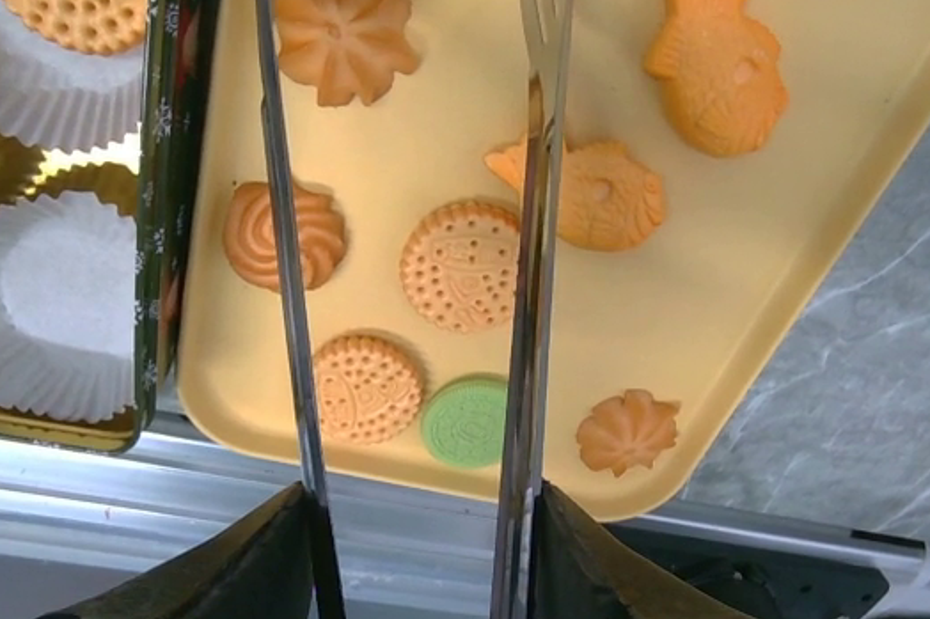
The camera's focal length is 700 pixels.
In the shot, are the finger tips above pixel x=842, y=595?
Yes.

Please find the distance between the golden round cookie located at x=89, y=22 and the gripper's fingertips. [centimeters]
16.1 centimetres.

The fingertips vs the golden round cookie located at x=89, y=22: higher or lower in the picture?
Lower.

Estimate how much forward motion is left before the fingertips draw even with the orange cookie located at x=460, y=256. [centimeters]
11.6 centimetres.

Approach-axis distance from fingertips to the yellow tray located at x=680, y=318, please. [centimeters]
12.4 centimetres.

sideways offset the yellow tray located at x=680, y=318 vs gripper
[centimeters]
9.6 centimetres to the right.

